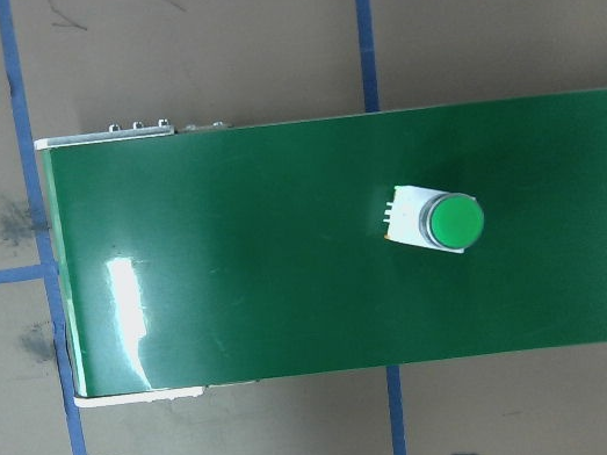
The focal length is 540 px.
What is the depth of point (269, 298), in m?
0.322
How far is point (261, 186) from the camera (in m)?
0.314
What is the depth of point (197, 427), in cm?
40.5
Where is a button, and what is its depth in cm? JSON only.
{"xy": [438, 219], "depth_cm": 26.8}
